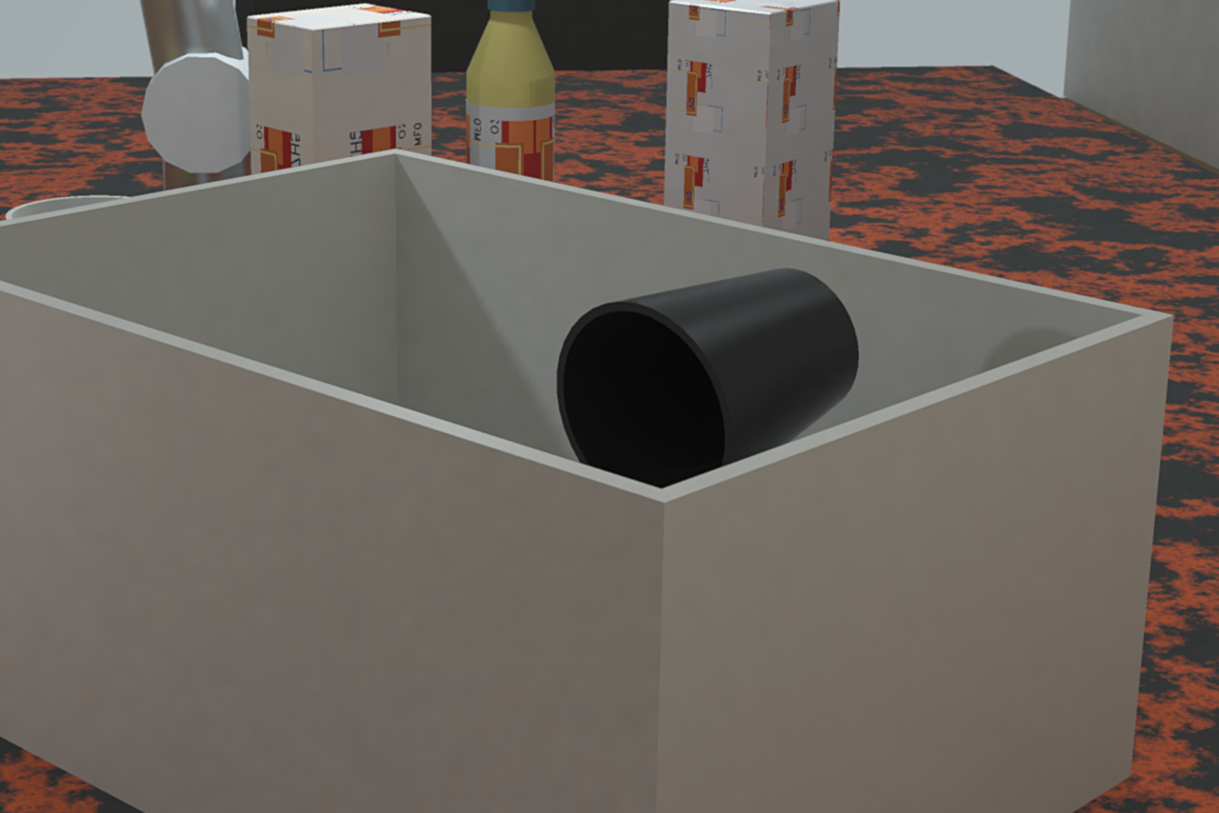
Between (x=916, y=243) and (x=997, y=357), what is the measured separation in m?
0.785

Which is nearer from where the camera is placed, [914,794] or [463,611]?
[463,611]

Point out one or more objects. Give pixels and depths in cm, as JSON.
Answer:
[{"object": "cup", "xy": [668, 397], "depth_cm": 79.2}]

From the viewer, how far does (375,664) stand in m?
0.697

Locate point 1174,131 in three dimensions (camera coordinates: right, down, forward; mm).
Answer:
(1288, -626, 5376)

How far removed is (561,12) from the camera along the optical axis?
8.789ft

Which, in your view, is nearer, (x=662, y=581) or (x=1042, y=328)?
(x=662, y=581)

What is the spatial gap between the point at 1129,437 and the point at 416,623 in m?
0.256

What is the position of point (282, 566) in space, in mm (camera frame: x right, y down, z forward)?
(-100, 49, 718)

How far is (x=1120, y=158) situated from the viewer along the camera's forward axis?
1898 millimetres

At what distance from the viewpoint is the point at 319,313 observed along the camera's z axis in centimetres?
100.7

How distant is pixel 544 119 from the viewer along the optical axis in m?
1.495

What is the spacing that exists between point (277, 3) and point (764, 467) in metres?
2.078

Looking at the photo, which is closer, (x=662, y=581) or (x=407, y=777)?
(x=662, y=581)

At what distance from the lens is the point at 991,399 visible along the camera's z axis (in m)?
0.712

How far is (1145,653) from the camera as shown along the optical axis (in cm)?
94.4

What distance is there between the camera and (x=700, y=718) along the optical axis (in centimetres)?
63.6

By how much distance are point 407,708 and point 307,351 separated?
0.341 metres
